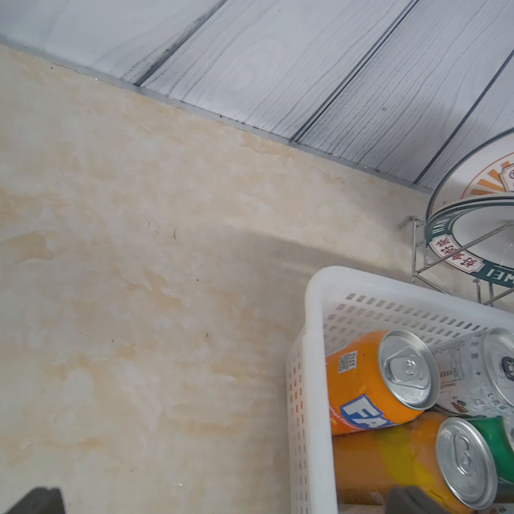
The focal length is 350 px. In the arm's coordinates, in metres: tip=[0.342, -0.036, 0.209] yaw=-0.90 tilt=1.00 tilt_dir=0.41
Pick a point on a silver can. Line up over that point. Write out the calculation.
Silver can: at (490, 376)
Going straight down, the gripper lands at: (116, 489)
Error right in the picture: about 0.217 m
Error up in the picture: about 0.061 m
Picture right, in the arm's axes = (cos(yaw), sin(yaw)) = (cos(-0.90), sin(-0.90)) = (0.622, -0.783)
Picture up, in the arm's axes = (-sin(yaw), cos(yaw)) = (0.783, 0.622)
Move = error right * picture right + error up * picture up = 0.217 * (0.622, -0.783) + 0.061 * (0.783, 0.622) = (0.183, -0.132) m
Goal = tip + move = (0.342, -0.036) + (0.183, -0.132) = (0.525, -0.168) m
Distance to move = sqrt(0.183^2 + (-0.132)^2) = 0.226 m
Already lined up (within 0.02 m)? 0.226 >= 0.02, so no
